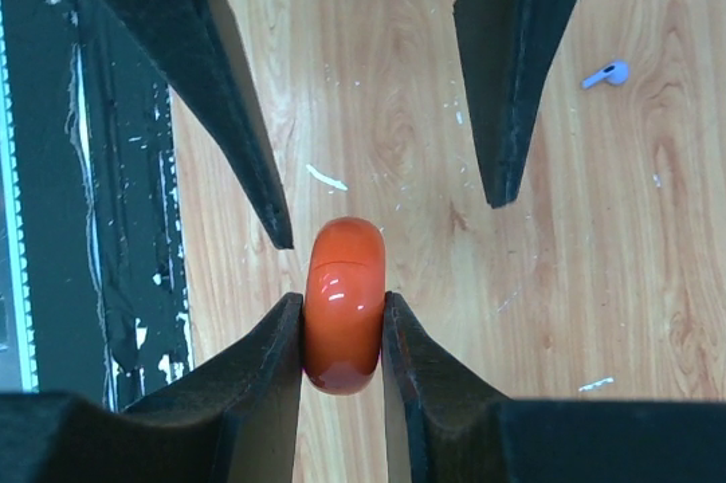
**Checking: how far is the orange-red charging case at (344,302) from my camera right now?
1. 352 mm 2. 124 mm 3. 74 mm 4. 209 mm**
2.

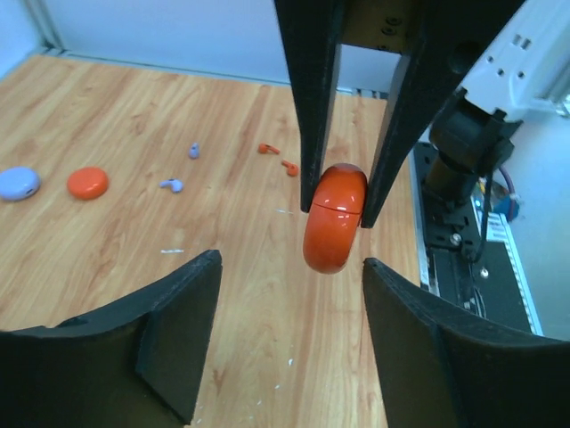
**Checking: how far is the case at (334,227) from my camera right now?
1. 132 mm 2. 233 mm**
1.

